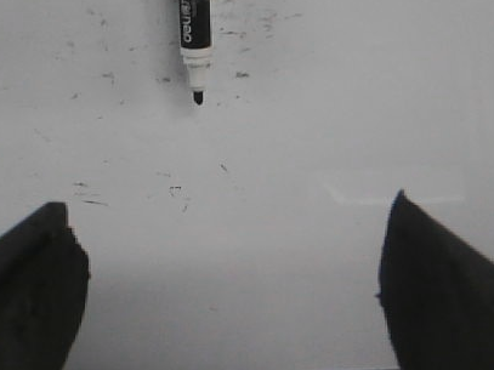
Prompt: Shift the hand to face the whiteboard located at column 456, row 30: how much over and up or down? A rough figure will do.
Response: right by 4 in / up by 0 in

Prompt: What's the approach-axis offset to the whiteboard located at column 456, row 30 from the fingertips? A rough figure will do.
Response: 8 in

